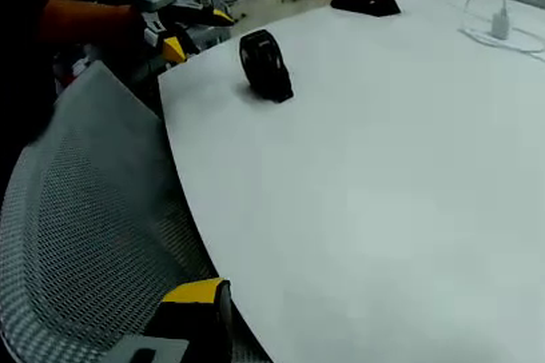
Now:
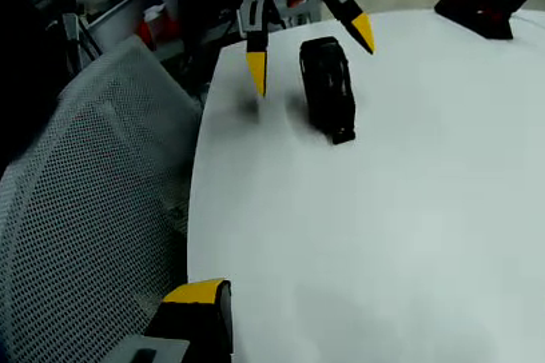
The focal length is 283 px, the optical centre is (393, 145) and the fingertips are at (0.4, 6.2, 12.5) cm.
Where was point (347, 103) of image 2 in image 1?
[283, 73]
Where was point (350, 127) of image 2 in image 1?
[288, 89]
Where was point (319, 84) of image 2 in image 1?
[262, 62]
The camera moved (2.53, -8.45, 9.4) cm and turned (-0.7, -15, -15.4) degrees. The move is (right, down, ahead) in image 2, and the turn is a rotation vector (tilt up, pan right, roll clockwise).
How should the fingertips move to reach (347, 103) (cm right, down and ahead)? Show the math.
Match in image 1: (283, 73)
Lens distortion: too large to triangulate
Depth by eye ≈ 28.2 cm
Right of the camera = (x − centre x) × depth ÷ focal length = (347 − 393) × 28.2 ÷ 283 = -4.6 cm
Down from the camera = (y − centre y) × depth ÷ focal length = (103 − 145) × 28.2 ÷ 283 = -4.2 cm
From the fingertips = (right, down, depth) − fingertips = (-4.6, -4.2, 28.2) − (0.4, 6.2, 12.5) = (-5.0, -10.4, 15.7) cm
Between the fingers? no
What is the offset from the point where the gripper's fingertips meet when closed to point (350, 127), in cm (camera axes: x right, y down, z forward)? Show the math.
Match in image 1: (288, 89)
Lens distortion: too large to triangulate
Depth by eye ≈ 29.0 cm
Right of the camera = (x − centre x) × depth ÷ focal length = (350 − 393) × 29.0 ÷ 283 = -4.4 cm
Down from the camera = (y − centre y) × depth ÷ focal length = (127 − 145) × 29.0 ÷ 283 = -1.8 cm
From the fingertips = (right, down, depth) − fingertips = (-4.4, -1.8, 29.0) − (0.4, 6.2, 12.5) = (-4.8, -8.0, 16.5) cm
Between the fingers? no
